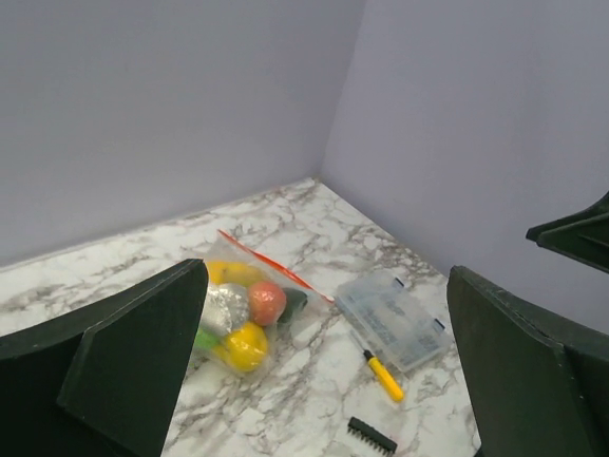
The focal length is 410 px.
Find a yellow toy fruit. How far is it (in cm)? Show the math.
Position in the image: (243, 348)
Edges: (228, 364), (262, 330)
Size in pixels = sqrt((262 - 228)^2 + (364 - 330)^2) = 48 px
True size ≈ 6.9 cm
Depth = focal length * true size / size in pixels = 410 * 6.9 / 48 = 58.9 cm
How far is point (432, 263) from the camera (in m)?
1.030
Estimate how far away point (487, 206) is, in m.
0.898
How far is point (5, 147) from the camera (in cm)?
58.1
